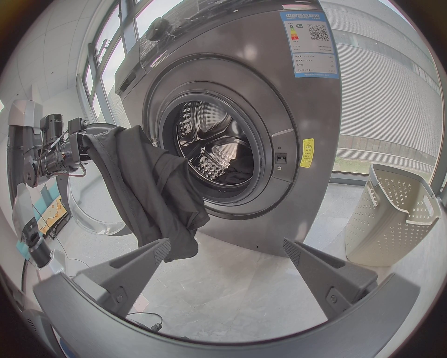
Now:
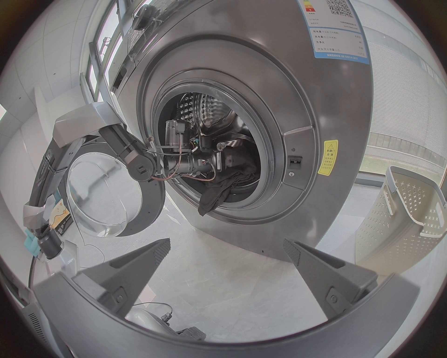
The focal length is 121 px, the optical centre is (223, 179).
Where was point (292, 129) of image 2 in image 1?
[278, 131]
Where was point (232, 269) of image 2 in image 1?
[228, 266]
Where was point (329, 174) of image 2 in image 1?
[309, 166]
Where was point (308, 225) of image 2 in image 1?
[296, 215]
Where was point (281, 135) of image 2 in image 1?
[269, 136]
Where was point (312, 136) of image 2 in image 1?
[294, 136]
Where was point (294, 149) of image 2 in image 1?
[280, 147]
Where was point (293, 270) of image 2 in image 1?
[287, 265]
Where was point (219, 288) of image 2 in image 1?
[216, 285]
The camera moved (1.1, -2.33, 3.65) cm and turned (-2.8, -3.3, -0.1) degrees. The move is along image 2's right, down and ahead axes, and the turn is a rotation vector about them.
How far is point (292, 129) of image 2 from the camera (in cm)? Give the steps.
Same point in image 1: (278, 131)
Lens distortion: too large to triangulate
Depth ≈ 14.0 cm
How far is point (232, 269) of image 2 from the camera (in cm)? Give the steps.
Same point in image 1: (228, 266)
Lens distortion: too large to triangulate
Depth ≈ 44.4 cm
